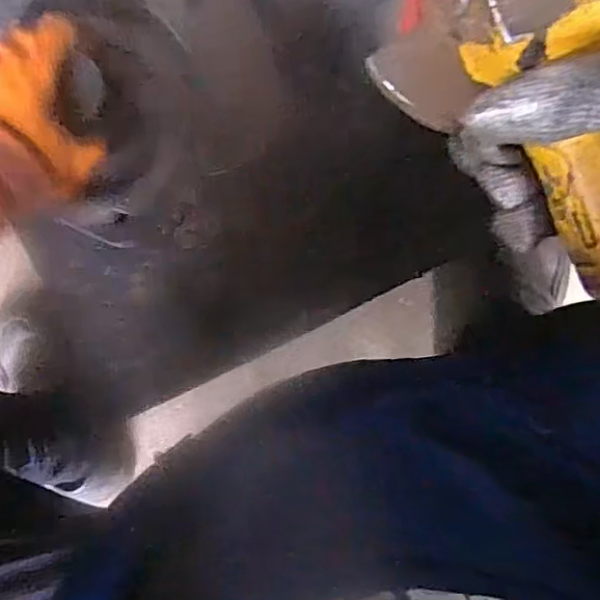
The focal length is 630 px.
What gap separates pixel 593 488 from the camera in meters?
0.365

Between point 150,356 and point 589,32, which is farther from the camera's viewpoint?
point 150,356

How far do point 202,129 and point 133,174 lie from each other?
0.185 feet

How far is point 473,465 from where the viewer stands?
1.308 ft

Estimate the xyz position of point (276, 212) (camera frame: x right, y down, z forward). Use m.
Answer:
(-0.018, -0.059, 0.433)

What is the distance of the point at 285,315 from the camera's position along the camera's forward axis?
43.9cm

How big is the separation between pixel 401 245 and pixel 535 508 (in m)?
0.176

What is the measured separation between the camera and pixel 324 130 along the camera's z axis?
0.424 m

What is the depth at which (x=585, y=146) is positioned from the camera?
0.270 m

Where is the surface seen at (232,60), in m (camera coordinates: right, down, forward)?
(-0.046, -0.156, 0.416)

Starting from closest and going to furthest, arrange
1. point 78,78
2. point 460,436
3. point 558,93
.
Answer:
point 558,93 → point 78,78 → point 460,436

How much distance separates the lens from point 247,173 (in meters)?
0.430

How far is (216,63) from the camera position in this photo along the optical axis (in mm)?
415

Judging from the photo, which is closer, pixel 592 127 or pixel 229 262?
pixel 592 127

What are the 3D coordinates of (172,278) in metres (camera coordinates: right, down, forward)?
(-0.092, -0.015, 0.441)

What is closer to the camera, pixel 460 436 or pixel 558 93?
pixel 558 93

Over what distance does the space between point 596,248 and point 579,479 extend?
0.156 metres

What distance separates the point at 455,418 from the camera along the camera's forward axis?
410 millimetres

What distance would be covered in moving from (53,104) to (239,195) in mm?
138

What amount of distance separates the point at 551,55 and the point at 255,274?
0.229 m

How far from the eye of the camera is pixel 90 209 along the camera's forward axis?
0.419 meters

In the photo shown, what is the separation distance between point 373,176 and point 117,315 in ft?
0.643

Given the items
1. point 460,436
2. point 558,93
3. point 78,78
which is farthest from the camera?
point 460,436
